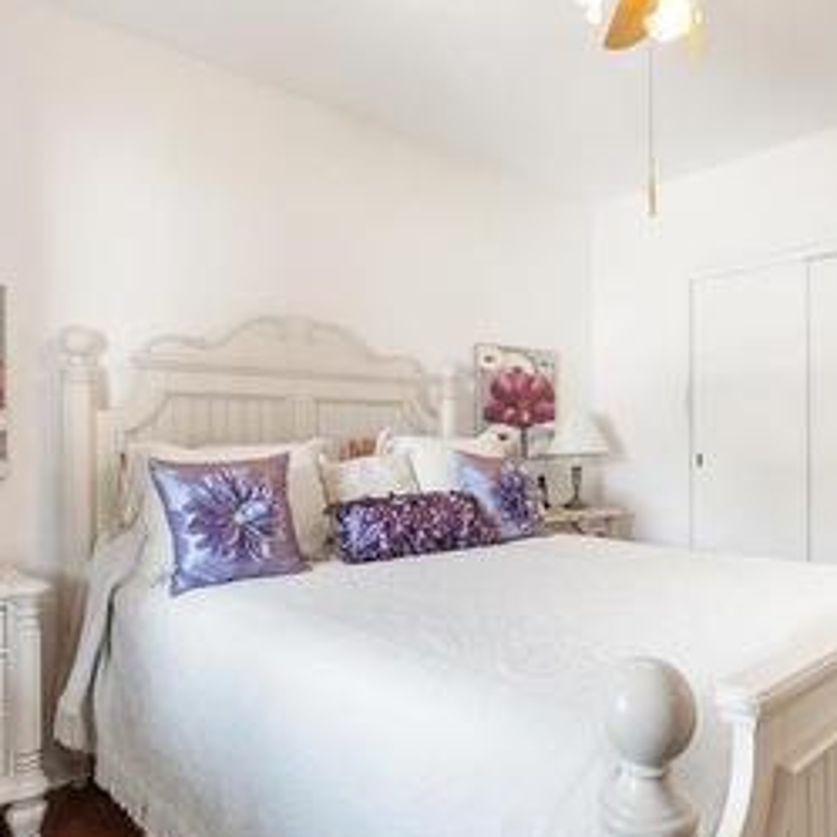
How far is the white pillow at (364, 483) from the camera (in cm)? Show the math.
Edge pixels: (324, 484), (411, 469)
Actual size: about 30.5 cm
Apparent size = sqrt((411 - 324)^2 + (484 - 469)^2) = 88 px
Focal length: about 740 px
Depth = focal length * actual size / apparent size = 740 * 30.5 / 88 = 256.5 cm
